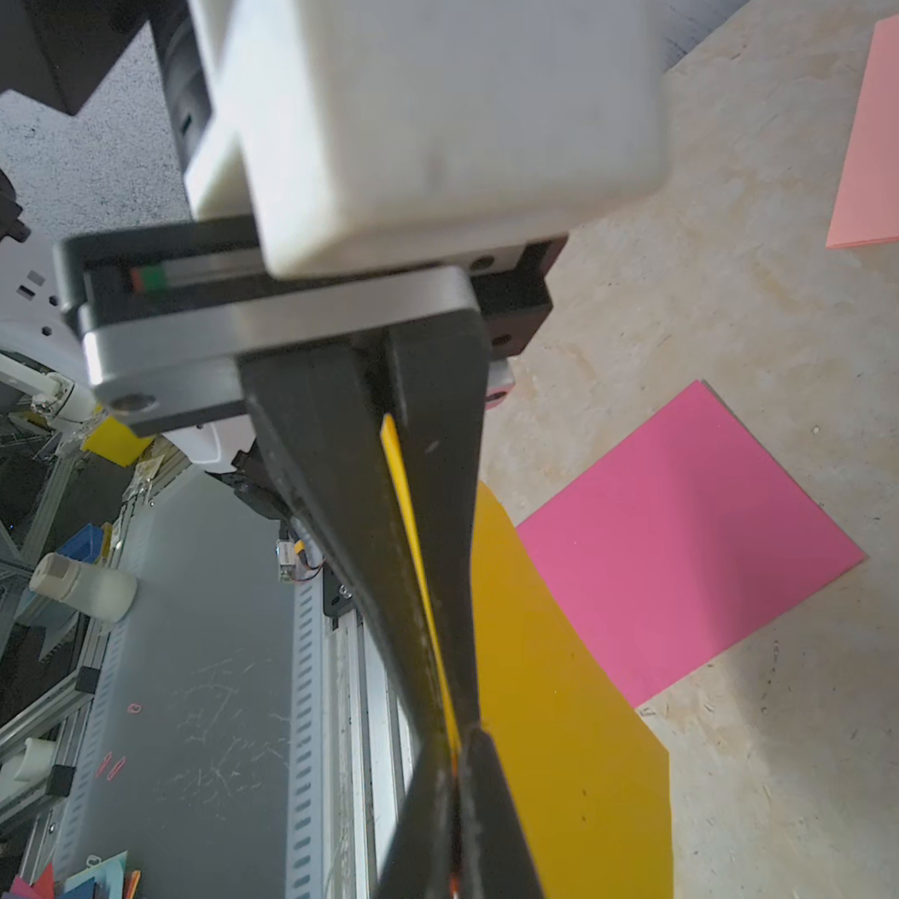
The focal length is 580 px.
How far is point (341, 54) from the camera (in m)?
0.037
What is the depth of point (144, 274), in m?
0.099
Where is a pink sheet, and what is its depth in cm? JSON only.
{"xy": [684, 541], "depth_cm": 35.0}
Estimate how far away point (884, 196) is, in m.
0.372
